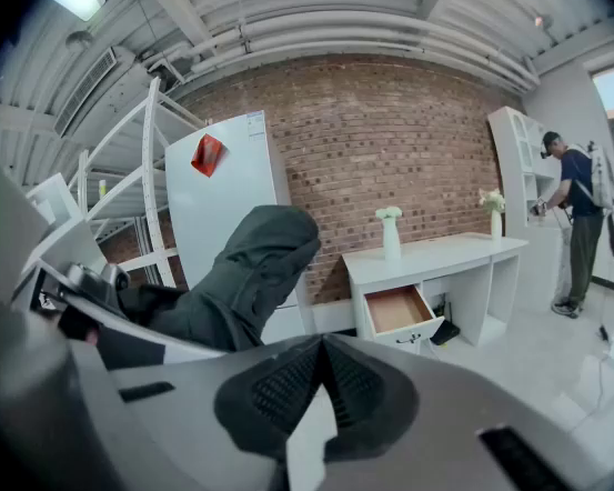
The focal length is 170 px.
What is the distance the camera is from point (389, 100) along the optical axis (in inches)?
41.46

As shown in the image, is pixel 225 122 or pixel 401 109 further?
pixel 401 109

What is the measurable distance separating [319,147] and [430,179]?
95.0 centimetres

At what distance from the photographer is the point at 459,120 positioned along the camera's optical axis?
100.1 cm

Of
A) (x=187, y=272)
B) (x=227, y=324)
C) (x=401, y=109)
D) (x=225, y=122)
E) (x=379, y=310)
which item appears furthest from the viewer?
(x=401, y=109)

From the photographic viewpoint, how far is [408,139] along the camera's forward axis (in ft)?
3.61

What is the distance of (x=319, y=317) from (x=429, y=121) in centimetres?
196.0

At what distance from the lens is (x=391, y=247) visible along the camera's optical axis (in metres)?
0.86

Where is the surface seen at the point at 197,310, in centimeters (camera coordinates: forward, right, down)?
(9.0, -6.8, 3.9)

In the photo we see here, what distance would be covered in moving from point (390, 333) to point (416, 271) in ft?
0.98

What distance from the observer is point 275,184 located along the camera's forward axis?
0.69 m

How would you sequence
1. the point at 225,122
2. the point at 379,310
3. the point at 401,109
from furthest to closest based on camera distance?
the point at 401,109, the point at 379,310, the point at 225,122

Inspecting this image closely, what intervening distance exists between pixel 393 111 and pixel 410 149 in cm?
35.5

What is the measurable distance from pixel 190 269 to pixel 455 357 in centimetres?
168.5

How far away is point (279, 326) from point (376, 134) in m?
1.47

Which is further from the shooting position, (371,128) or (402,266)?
(371,128)

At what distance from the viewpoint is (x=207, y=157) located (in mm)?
616

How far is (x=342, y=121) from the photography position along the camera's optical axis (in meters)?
1.12

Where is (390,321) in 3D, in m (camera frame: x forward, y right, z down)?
(0.732, 0.413, 0.384)

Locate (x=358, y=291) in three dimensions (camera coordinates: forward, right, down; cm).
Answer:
(76.6, 24.5, 22.3)

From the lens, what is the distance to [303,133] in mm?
1163

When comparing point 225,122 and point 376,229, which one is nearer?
point 225,122

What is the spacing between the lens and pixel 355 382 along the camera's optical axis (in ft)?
0.22
